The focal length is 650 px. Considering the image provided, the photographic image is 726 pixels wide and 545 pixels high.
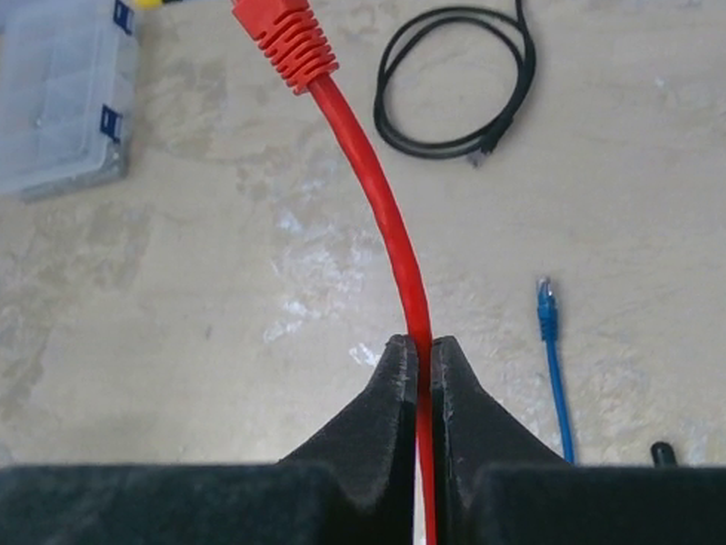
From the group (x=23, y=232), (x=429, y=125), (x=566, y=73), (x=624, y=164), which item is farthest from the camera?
(x=23, y=232)

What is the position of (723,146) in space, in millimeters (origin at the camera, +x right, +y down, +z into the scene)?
(240, -84, 406)

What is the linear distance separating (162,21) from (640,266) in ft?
1.701

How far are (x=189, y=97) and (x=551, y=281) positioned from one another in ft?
1.254

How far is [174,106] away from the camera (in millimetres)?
620

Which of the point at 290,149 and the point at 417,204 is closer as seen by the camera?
the point at 417,204

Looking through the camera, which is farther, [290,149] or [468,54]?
[290,149]

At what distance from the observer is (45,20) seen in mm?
667

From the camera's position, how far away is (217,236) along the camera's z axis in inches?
21.79

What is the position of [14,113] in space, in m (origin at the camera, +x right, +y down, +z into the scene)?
(-0.326, -0.149, 0.642)

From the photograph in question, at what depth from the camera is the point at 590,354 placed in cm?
40.3

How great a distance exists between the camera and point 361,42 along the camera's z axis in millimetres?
554

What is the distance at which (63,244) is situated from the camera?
2.047 ft

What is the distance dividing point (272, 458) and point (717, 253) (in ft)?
1.105

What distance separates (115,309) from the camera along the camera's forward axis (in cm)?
57.5

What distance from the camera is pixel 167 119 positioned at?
61.9cm

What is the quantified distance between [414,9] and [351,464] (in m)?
0.527

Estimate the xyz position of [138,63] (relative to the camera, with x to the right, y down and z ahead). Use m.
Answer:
(-0.217, -0.205, 0.657)

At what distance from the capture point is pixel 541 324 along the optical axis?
416mm

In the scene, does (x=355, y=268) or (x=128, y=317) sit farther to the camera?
(x=128, y=317)

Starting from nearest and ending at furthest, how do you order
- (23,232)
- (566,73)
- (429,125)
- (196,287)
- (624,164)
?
(624,164) → (566,73) → (429,125) → (196,287) → (23,232)

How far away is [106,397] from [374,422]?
51.2 centimetres

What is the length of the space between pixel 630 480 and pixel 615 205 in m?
0.427
